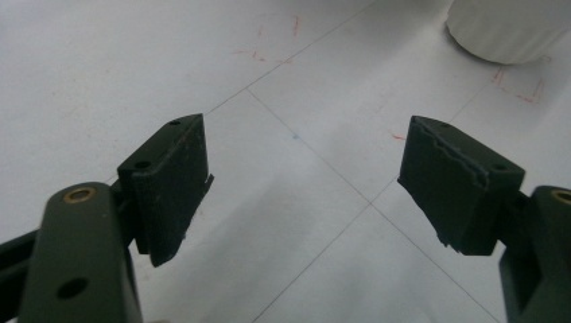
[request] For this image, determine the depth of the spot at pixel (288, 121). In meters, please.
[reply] Around 0.157 m.
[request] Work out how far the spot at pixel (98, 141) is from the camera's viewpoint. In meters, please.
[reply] Around 0.148 m.
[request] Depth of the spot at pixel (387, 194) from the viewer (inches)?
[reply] Around 5.5 in.
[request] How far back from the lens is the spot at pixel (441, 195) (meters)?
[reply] Around 0.086 m.
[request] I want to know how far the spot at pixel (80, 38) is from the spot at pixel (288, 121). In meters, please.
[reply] Around 0.143 m.
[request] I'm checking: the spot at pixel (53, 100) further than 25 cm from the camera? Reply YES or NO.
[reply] NO.
